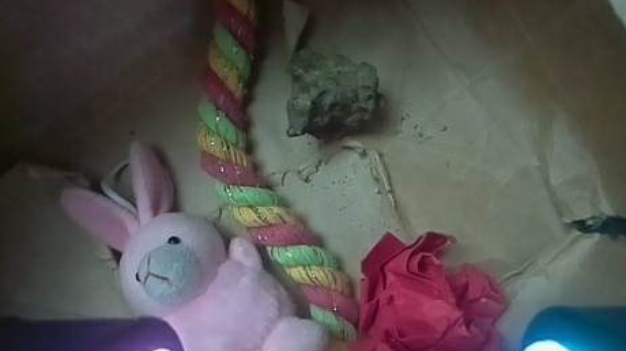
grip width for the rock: 35 millimetres.
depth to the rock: 165 millimetres.
